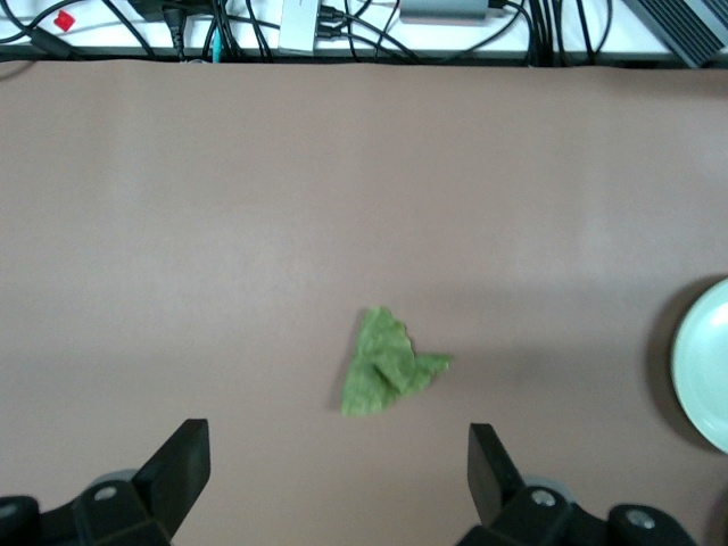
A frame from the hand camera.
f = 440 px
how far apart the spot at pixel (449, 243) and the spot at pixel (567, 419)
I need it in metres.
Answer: 0.228 m.
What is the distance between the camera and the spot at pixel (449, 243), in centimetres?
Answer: 47.8 cm.
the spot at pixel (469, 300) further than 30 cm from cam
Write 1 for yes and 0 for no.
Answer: 1
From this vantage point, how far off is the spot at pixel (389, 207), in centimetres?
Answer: 47.8 cm.
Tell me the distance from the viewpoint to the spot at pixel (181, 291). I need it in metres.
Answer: 0.473 m.
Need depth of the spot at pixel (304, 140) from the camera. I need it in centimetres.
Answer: 47.9 cm.
